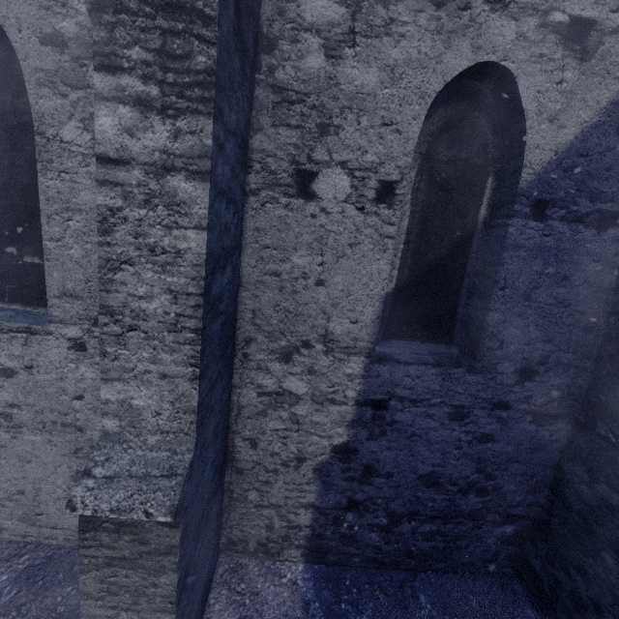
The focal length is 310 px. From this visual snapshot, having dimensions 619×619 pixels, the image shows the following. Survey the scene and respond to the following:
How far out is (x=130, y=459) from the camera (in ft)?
6.31

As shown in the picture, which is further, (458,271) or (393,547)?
(393,547)

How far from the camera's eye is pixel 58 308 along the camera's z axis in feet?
9.73

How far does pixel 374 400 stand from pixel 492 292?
159cm

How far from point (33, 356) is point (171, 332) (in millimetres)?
2248

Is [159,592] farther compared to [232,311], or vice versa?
[232,311]

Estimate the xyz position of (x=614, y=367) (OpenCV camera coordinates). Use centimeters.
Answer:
(293, 55, 298)

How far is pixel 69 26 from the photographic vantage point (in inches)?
96.8

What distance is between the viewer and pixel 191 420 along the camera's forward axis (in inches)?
79.0

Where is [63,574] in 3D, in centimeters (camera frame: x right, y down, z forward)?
(-263, 282, 330)

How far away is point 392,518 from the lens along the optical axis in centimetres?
361

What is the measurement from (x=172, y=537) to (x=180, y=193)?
207cm

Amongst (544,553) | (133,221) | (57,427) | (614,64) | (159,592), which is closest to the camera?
(133,221)

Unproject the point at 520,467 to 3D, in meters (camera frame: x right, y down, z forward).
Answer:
(2.38, 1.78, 3.48)

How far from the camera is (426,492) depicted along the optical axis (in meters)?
3.53

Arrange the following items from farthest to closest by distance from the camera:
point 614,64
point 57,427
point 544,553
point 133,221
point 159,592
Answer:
point 544,553, point 57,427, point 614,64, point 159,592, point 133,221

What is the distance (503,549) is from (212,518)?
137 inches

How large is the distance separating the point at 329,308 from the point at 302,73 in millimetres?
2015

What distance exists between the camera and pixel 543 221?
2879 millimetres

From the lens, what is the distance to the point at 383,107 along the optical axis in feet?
8.65

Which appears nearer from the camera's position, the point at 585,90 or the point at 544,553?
the point at 585,90

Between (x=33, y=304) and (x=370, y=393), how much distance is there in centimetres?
374

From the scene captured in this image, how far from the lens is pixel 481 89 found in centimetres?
292
